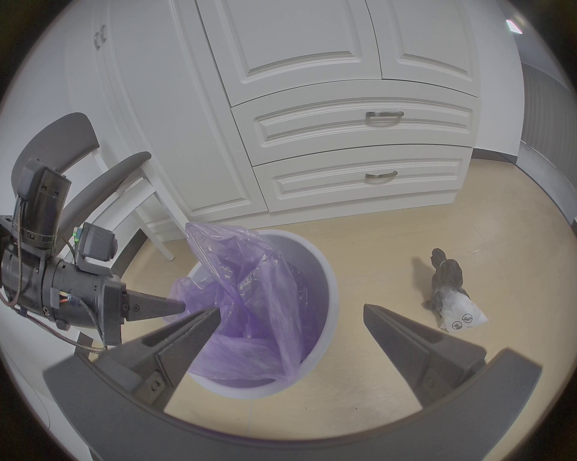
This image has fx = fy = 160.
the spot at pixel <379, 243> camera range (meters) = 0.46
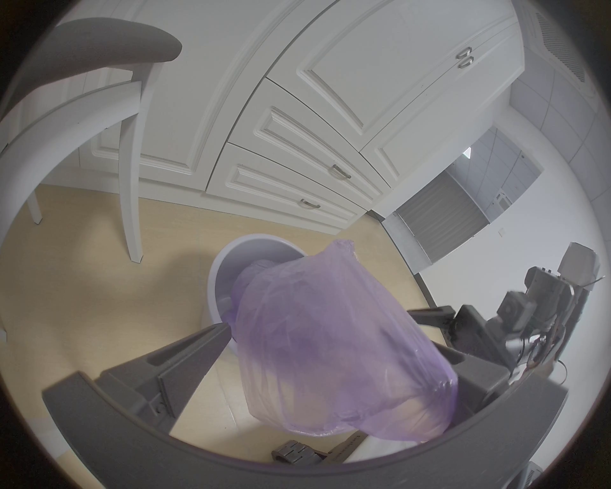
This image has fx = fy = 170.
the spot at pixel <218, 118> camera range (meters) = 0.30
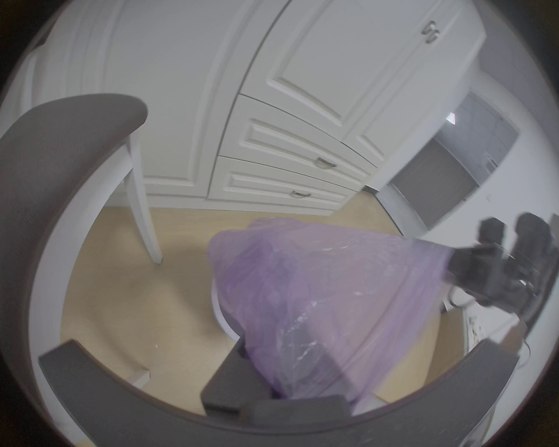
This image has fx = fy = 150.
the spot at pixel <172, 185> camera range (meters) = 0.42
